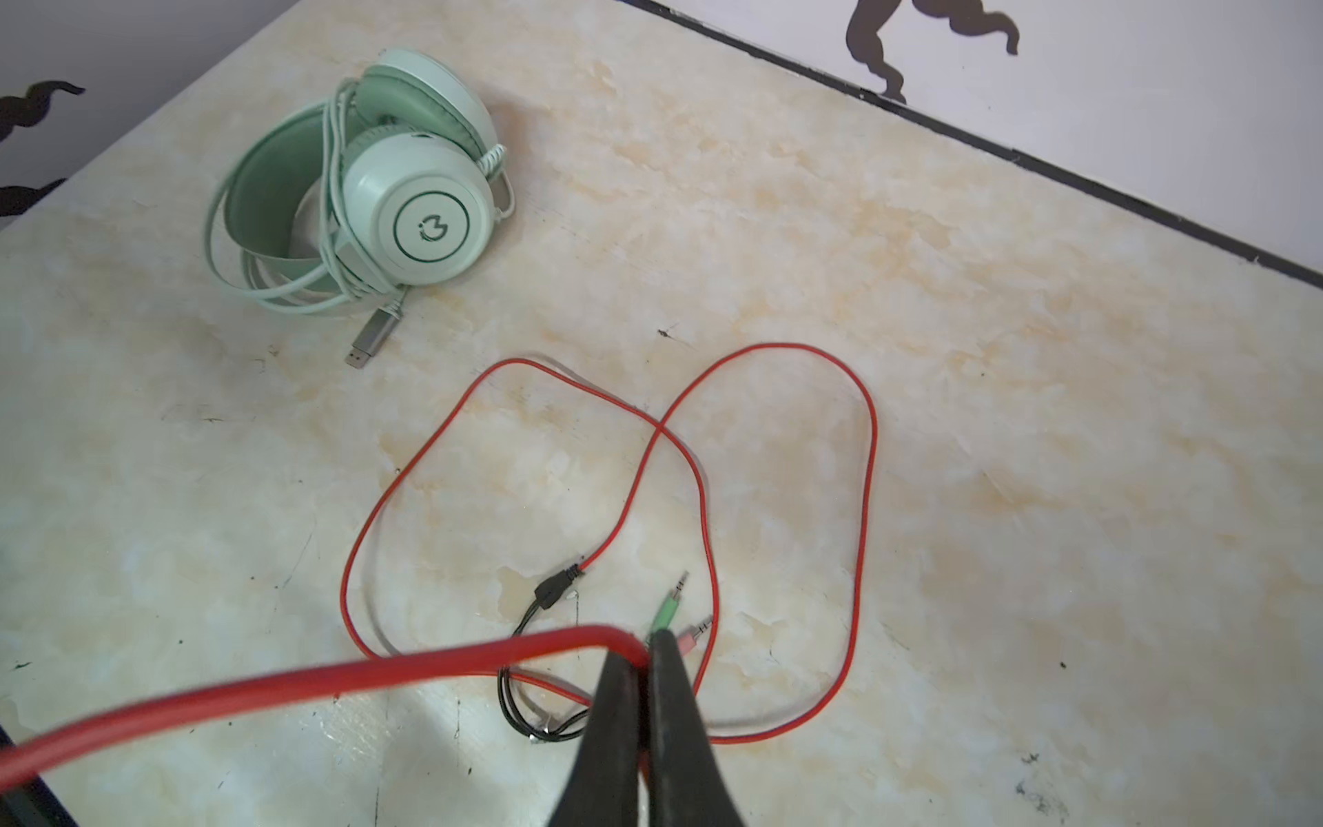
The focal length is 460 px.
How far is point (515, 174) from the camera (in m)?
0.408
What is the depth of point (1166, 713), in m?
0.258
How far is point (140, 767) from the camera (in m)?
0.261
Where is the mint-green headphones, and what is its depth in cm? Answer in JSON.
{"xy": [402, 150], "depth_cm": 28.9}
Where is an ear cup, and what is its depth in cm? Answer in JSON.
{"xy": [393, 96], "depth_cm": 31.3}
